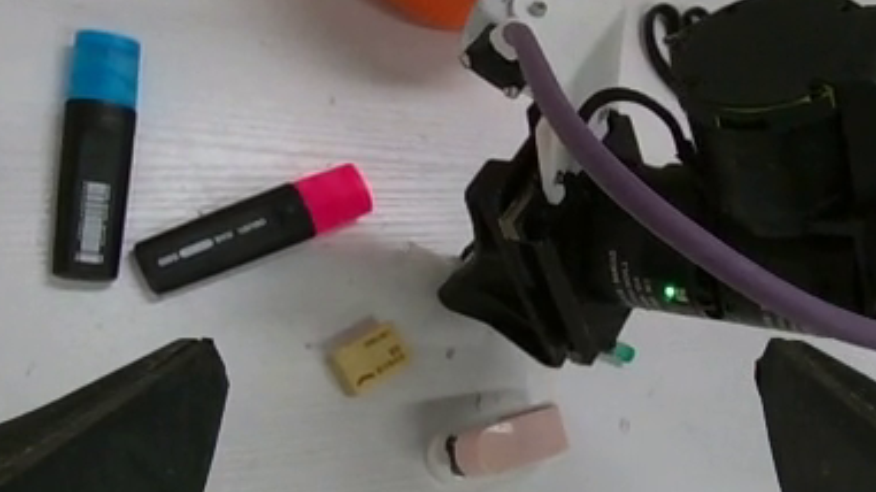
Input: Along the approach axis only, how far from the fingertips to the blue-capped highlighter in m?
Output: 0.184
Input: Where is the tan eraser seen at column 527, row 440 left-right relative to the gripper fingers, and how far in m? Count right as positive.
Output: 0.007
Input: From the jaws, how far left or right is the blue-capped highlighter in m? Count right as positive.
Output: -0.166
